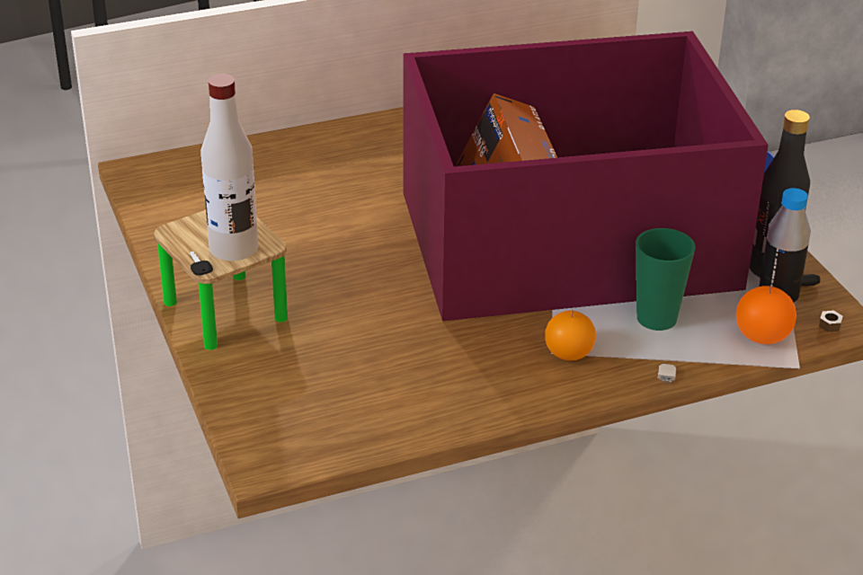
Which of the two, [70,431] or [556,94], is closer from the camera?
[556,94]

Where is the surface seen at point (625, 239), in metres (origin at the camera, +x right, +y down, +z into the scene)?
(0.241, -0.060, 2.028)

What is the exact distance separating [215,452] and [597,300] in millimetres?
535

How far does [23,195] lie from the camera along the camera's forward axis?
3.695 metres

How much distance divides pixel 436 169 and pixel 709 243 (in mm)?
364

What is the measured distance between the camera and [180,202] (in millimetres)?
2266

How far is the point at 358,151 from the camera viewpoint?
2.379m

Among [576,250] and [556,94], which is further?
[556,94]

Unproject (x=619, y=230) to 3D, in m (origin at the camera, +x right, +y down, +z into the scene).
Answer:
(0.233, -0.071, 2.018)

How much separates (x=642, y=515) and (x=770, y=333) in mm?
968

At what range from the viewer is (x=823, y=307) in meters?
2.086

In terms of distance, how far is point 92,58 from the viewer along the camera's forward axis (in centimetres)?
225.1

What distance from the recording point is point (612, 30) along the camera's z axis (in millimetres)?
2548

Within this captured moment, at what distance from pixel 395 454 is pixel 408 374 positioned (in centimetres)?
14.4

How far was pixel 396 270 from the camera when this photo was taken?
2.141m

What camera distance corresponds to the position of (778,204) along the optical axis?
6.763ft

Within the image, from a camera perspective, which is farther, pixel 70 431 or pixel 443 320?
pixel 70 431

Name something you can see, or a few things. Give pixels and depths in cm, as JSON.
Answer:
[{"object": "nut", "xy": [831, 321], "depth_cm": 204.1}, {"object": "bottle", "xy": [228, 177], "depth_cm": 189.5}]
